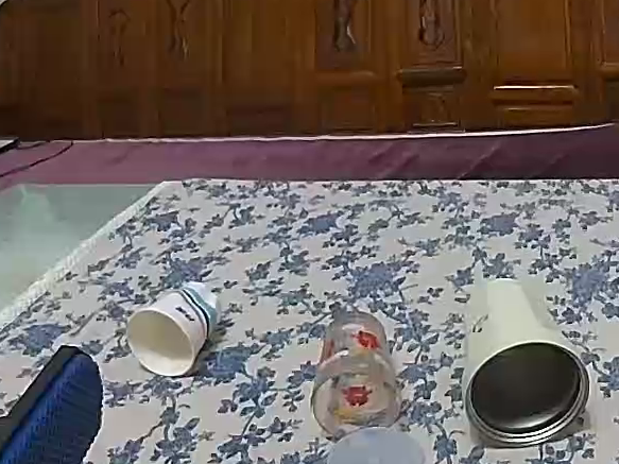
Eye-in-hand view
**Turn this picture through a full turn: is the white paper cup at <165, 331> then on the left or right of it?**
Left

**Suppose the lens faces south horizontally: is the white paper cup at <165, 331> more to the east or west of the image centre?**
East

